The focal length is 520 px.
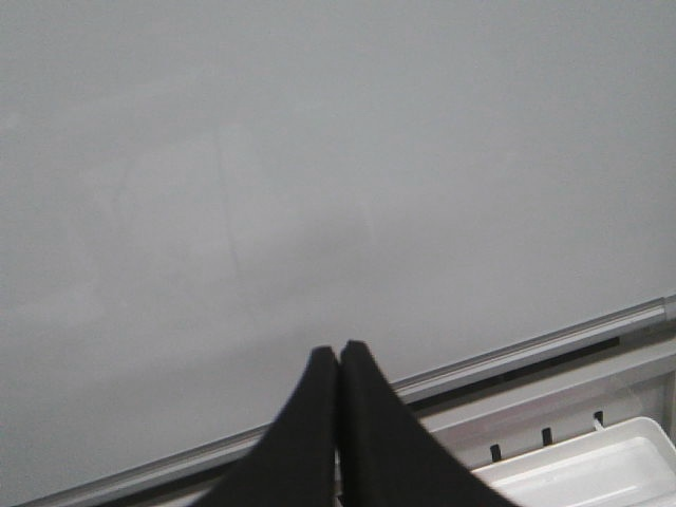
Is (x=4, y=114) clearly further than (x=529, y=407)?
No

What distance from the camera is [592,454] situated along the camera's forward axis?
15.78 inches

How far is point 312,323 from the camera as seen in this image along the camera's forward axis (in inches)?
12.69

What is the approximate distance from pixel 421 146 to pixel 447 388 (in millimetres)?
160

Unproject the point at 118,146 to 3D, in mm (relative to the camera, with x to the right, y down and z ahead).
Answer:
(-111, -48, 259)

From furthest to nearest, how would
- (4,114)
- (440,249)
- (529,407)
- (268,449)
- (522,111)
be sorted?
(529,407) > (440,249) > (522,111) > (4,114) > (268,449)

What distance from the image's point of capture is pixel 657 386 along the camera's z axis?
387 millimetres

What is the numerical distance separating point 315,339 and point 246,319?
0.046 metres

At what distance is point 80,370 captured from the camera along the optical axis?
12.46 inches

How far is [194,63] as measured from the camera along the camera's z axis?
24.6 centimetres

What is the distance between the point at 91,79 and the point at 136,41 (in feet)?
0.093

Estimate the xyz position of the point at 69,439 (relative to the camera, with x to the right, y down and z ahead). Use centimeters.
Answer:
(-18.1, 13.1, 34.6)

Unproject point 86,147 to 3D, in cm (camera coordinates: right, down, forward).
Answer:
(-12.6, -4.7, 25.7)

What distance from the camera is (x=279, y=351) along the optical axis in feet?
1.082

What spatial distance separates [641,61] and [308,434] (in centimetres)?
27.7

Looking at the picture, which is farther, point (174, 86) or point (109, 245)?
point (109, 245)

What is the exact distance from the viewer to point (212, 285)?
11.84 inches

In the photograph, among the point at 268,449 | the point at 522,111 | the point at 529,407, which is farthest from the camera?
the point at 529,407

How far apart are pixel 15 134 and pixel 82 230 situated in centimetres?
5.6

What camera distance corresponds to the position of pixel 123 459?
360mm

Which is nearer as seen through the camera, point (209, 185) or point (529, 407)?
point (209, 185)

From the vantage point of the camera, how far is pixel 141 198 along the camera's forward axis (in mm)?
272

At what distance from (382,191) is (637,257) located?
16.8 cm
